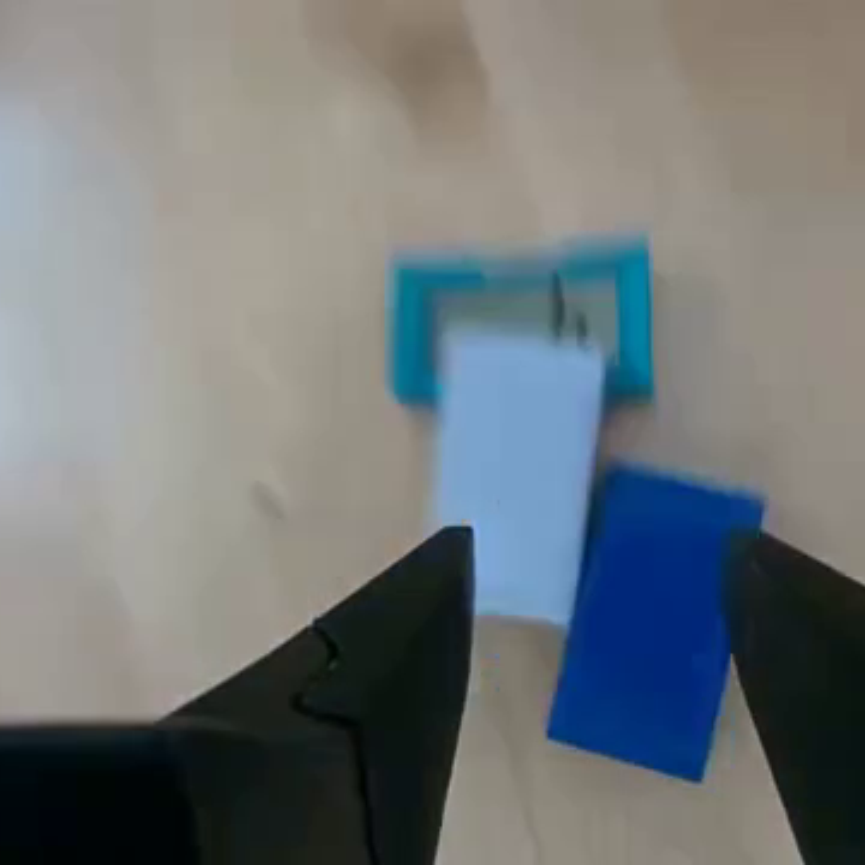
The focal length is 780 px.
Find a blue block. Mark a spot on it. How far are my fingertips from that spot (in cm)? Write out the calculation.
Where the fingertips would meet: at (610, 558), depth ≈ 10.9 cm
Blue block: at (657, 621), depth ≈ 17.3 cm
Ahead = object depth - fingertip depth = 17.3 - 10.9 = 6.4 cm
Right of the fingertips ≈ 1.7 cm
Down from the fingertips ≈ 2.5 cm
Distance = √(ahead² + right² + down²) = √(6.4² + 1.7² + 2.5²) = 7.1 cm
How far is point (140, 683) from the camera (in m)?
0.213
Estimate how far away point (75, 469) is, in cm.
22.7
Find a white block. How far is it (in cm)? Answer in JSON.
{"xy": [520, 474], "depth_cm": 17.6}
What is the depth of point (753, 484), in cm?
18.8
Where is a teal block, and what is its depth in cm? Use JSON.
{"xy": [520, 308], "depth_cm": 19.5}
